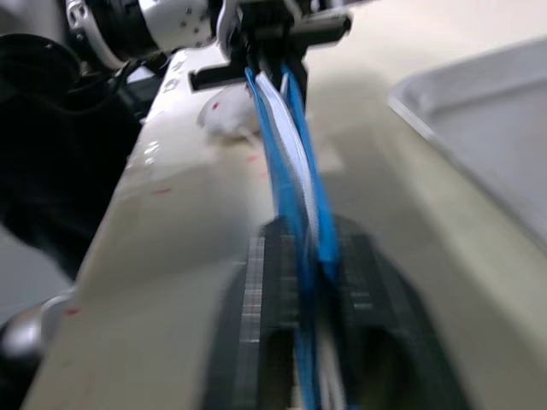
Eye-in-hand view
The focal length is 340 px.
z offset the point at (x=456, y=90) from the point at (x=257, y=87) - 4.7 inches
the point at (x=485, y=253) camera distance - 6.4 inches
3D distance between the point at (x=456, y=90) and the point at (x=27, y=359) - 17.8 inches
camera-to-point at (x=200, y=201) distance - 10.0 inches
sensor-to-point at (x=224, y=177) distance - 10.8 inches
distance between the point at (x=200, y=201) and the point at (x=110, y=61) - 6.2 inches
